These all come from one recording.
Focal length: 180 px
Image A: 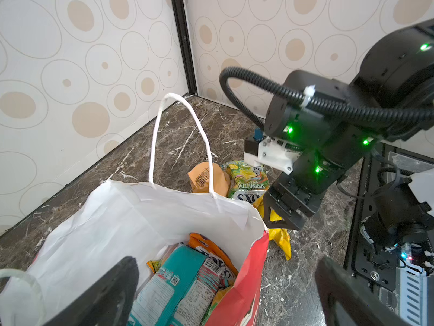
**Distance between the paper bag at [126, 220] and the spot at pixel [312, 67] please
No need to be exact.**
61 centimetres

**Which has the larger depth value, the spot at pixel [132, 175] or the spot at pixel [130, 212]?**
the spot at pixel [132, 175]

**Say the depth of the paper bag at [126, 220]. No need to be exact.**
28 centimetres

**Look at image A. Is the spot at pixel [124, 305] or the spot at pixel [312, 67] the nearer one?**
the spot at pixel [124, 305]

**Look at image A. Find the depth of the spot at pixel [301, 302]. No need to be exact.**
33 centimetres

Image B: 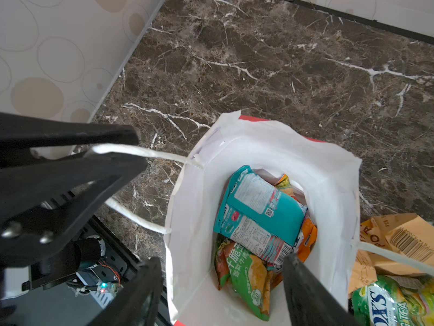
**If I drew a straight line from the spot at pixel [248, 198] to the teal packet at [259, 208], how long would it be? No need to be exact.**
2 centimetres

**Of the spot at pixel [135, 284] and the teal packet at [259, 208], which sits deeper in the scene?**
the teal packet at [259, 208]

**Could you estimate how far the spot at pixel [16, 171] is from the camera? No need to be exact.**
8 centimetres

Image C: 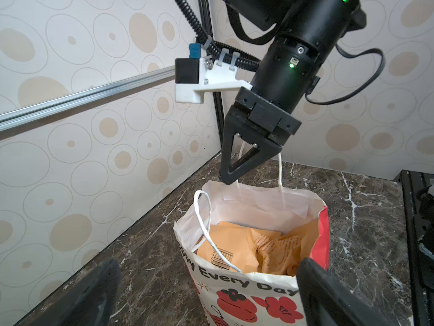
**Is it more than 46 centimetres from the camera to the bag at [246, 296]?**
no

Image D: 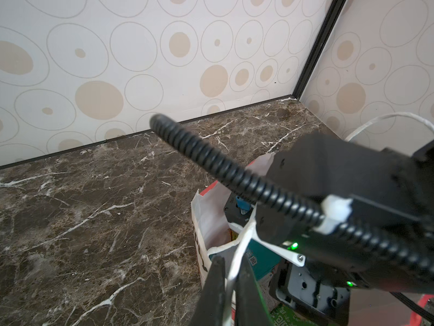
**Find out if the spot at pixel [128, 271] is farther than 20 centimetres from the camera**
yes

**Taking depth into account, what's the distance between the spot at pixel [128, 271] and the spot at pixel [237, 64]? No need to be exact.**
61 centimetres

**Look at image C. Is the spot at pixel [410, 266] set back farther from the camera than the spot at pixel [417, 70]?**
no

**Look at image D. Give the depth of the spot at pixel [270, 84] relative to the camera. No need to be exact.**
74 centimetres

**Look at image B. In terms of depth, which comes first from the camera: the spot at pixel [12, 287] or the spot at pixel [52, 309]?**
the spot at pixel [12, 287]

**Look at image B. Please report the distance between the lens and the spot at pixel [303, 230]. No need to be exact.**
31 centimetres

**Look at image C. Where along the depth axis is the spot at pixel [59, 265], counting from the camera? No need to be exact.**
51 centimetres

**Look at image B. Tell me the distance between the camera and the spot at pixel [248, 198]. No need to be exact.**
33 centimetres

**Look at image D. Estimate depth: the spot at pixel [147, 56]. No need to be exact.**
48 centimetres

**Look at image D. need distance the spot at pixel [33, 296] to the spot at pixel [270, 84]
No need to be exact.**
85 centimetres

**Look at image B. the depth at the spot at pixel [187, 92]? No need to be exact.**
49 centimetres

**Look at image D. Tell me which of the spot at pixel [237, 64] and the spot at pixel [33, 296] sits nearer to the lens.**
the spot at pixel [33, 296]

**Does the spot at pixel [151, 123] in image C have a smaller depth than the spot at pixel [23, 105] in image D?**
no

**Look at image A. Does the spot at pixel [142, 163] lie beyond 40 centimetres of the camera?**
yes

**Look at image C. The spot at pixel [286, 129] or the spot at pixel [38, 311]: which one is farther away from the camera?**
the spot at pixel [38, 311]

